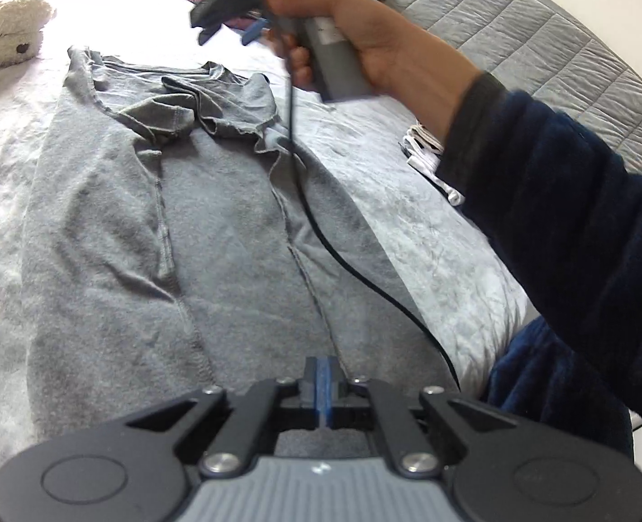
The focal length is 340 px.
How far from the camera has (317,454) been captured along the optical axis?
0.539 feet

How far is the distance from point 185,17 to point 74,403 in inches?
39.57

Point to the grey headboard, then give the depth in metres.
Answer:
(528, 56), 0.743 metres

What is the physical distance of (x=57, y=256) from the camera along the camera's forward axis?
0.155m

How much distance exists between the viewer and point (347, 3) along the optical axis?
194mm

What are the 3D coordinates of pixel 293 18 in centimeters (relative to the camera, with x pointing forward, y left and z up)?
(22.0, 2.2, 19.5)

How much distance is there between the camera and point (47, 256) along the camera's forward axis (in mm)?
150

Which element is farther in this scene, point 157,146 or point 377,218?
point 377,218

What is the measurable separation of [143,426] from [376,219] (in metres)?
0.344

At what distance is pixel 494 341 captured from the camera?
1.096ft

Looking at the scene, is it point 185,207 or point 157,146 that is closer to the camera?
point 185,207

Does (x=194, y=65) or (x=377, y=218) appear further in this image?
(x=194, y=65)

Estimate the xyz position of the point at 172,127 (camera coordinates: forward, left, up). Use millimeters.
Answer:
(283, 141, 129)

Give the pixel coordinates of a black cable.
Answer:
[323, 238]

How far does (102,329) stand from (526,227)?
23.7cm

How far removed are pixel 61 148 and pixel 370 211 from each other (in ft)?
1.076

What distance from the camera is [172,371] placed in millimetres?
156

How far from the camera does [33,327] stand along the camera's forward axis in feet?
0.401

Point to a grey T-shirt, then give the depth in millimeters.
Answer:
(216, 219), 253 millimeters

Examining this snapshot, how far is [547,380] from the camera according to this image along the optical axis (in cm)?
26.2
